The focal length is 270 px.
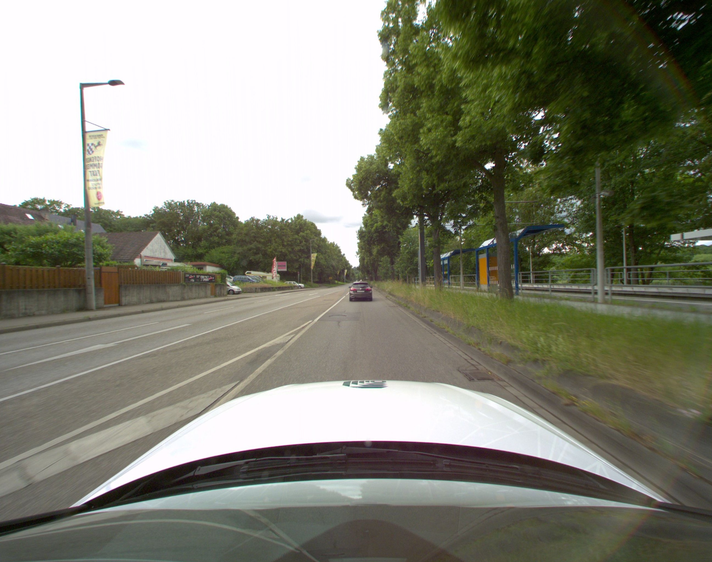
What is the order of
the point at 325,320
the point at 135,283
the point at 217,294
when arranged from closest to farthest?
the point at 325,320, the point at 135,283, the point at 217,294

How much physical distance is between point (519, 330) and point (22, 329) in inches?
555

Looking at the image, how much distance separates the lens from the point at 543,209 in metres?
25.1

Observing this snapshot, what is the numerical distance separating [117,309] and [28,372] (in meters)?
11.2

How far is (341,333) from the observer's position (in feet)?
25.5

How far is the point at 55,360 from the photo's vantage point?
5.23m

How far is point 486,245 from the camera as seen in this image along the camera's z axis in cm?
1305

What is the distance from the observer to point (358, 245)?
4082 centimetres

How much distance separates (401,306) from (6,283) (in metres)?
16.8

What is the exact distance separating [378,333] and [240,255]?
185 ft

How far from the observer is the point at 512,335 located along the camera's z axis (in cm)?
491

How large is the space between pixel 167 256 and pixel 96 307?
3234 centimetres

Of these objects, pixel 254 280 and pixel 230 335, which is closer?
pixel 230 335

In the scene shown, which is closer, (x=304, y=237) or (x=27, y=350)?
(x=27, y=350)

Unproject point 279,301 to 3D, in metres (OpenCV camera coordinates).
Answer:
(-6.23, 1.68, 20.40)

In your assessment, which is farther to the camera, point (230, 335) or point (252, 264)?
point (252, 264)

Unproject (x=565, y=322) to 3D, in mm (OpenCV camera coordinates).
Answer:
(3584, 746, 4661)

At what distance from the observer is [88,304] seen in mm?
13104

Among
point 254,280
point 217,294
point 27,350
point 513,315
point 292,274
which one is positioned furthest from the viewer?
point 292,274

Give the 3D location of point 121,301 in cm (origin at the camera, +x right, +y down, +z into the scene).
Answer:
(-1368, 127, 1524)

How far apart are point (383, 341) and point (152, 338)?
6.33 m

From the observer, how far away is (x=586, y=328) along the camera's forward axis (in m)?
3.69

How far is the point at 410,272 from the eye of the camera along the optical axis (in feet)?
82.2
